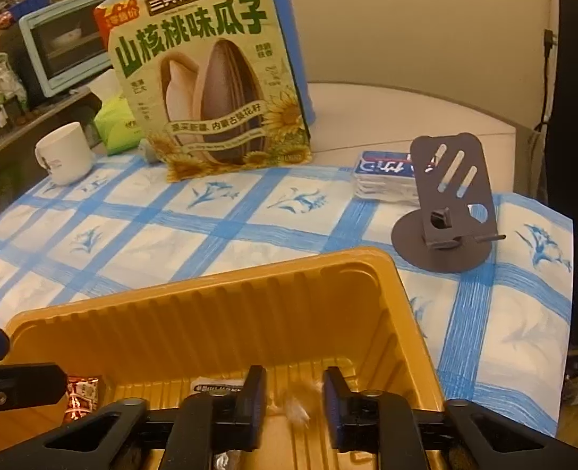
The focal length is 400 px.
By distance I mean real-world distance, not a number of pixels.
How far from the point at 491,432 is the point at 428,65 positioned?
1034mm

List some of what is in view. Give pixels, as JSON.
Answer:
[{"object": "small clear-wrapped sweet", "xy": [295, 405]}]

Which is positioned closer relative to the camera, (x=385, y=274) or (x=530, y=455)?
(x=530, y=455)

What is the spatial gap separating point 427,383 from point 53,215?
0.552 metres

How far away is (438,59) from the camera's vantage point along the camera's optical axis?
90.1 cm

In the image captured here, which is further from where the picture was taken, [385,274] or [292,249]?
[292,249]

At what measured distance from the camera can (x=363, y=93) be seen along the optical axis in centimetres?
66.1

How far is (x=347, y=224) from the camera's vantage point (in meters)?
0.368

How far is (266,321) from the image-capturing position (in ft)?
0.789

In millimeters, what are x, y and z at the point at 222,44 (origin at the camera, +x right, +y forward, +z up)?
(-70, 386, 205)

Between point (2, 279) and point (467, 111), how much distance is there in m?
0.697

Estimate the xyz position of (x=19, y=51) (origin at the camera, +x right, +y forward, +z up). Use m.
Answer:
(-0.850, 0.955, 0.616)

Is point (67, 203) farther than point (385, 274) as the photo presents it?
Yes

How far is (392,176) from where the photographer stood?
14.53 inches

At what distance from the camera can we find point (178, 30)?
15.01 inches

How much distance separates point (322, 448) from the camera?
204 mm

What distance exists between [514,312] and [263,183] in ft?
0.988

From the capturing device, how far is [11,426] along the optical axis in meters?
0.195
